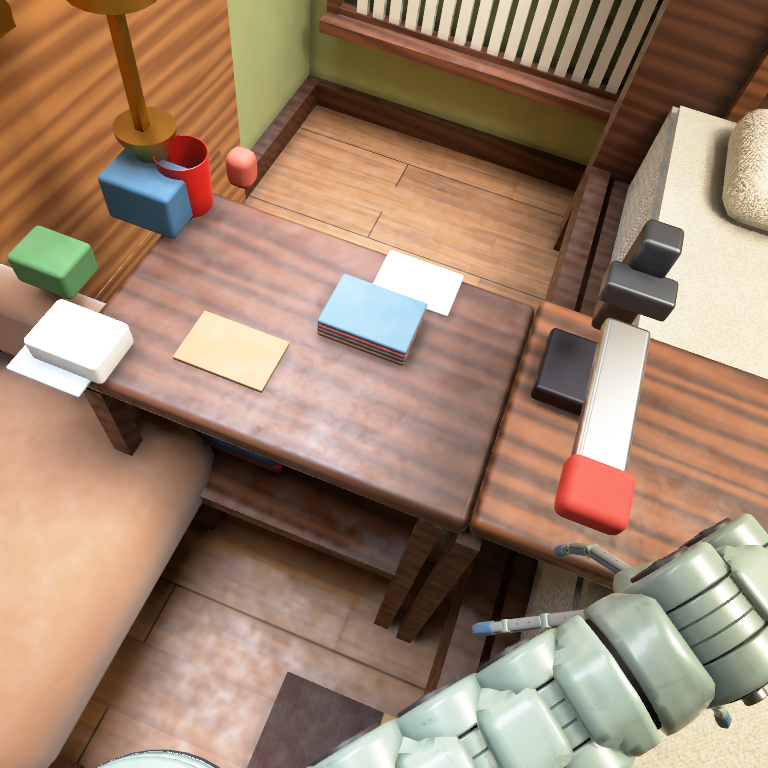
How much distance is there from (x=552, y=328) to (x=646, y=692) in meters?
0.76

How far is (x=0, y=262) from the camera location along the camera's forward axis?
3.964 feet

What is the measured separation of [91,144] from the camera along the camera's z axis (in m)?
1.33

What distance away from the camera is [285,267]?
1.11m

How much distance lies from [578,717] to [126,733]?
1.30m

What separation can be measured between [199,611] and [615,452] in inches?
45.01

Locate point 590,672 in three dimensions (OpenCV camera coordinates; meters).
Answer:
(0.122, 0.171, 0.382)

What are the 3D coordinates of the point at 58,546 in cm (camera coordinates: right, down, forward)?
(-54.6, 27.3, 108.2)

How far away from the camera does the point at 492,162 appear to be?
2.47 metres

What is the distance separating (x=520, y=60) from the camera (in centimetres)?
211.7

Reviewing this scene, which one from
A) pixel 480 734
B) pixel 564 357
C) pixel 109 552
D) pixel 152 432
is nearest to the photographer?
pixel 480 734

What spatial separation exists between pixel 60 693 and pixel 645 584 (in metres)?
0.97

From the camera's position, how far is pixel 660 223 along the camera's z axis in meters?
0.81

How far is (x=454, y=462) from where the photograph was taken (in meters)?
0.95

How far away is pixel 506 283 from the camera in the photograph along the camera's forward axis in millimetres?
2156

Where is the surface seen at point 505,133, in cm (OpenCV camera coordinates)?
(45.2, -93.2, 240.3)

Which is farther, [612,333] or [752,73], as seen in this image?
[752,73]

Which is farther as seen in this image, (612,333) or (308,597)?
(308,597)

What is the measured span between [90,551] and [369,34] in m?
1.84

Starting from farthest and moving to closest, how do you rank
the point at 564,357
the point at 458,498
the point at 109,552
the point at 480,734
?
the point at 109,552 > the point at 564,357 > the point at 458,498 > the point at 480,734

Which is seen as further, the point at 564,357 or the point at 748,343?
the point at 748,343

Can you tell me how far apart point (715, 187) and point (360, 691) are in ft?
4.66

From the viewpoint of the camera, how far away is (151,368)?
38.51 inches
